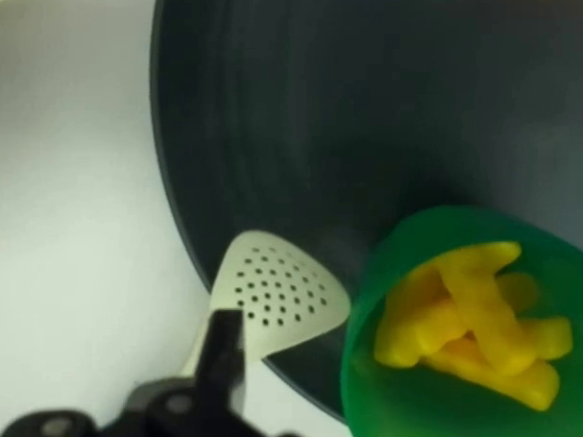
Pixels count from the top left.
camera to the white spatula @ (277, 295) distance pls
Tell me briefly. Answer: The white spatula @ (277, 295) is at a depth of 0.207m.
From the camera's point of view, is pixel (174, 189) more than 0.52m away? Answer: No.
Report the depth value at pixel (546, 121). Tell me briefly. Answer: The z-distance from the camera to pixel (546, 121) is 0.242m.
